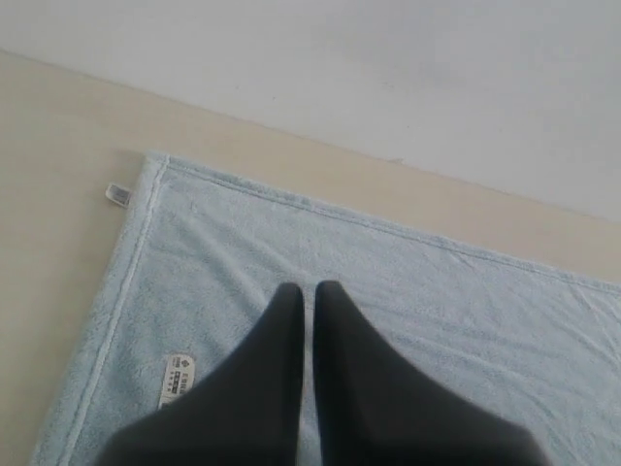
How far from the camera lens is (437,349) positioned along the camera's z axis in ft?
1.561

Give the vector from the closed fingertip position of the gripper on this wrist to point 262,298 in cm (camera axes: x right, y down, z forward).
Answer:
(-4.4, 4.8, 31.8)

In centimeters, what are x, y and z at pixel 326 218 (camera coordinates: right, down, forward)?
(2.1, 0.9, 57.2)

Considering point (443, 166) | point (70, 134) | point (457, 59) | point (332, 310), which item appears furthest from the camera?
point (443, 166)

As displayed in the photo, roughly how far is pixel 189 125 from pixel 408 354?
0.390 m

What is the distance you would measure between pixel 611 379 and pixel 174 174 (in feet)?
1.768

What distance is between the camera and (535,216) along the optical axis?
792 millimetres

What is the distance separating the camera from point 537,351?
0.528 meters

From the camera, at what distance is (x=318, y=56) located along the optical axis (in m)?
0.632

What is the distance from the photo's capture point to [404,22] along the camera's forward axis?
60.9 centimetres

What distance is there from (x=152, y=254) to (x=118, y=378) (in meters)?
0.122

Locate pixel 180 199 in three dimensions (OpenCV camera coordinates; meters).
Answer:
(-0.134, -0.012, 0.502)

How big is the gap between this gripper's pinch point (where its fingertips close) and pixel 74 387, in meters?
0.275

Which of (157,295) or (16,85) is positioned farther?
(16,85)

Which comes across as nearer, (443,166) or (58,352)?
(58,352)

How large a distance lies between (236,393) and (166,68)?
0.627 meters

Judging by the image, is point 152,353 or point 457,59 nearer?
point 152,353

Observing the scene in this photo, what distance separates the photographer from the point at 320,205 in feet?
1.919

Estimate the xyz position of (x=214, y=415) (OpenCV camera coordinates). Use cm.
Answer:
(-1.2, 2.6, 6.0)

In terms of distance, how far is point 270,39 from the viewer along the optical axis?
0.611 meters

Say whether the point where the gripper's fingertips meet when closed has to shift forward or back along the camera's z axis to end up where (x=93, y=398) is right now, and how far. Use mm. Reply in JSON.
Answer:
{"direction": "forward", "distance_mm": 204}

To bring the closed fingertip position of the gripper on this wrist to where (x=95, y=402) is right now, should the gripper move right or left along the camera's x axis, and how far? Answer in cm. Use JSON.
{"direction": "left", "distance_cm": 14.4}

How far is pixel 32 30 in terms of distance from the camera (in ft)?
1.924

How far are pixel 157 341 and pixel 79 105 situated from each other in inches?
13.39

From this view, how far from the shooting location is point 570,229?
80.1 centimetres

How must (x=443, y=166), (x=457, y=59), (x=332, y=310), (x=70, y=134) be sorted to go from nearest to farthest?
(x=332, y=310) < (x=70, y=134) < (x=457, y=59) < (x=443, y=166)

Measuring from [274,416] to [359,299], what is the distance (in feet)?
1.430
